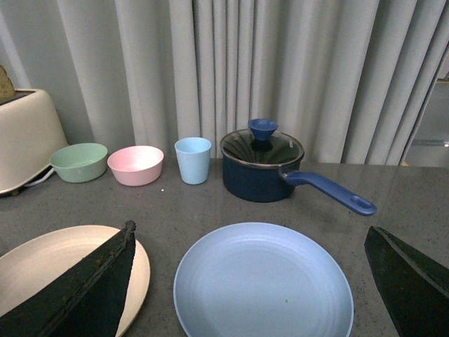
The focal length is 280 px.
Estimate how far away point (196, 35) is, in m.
0.567
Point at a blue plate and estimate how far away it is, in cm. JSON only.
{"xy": [262, 288], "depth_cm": 37.6}
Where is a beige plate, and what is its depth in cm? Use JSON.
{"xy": [42, 259], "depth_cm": 40.4}
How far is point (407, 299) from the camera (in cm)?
7.9
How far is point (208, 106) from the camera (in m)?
0.636
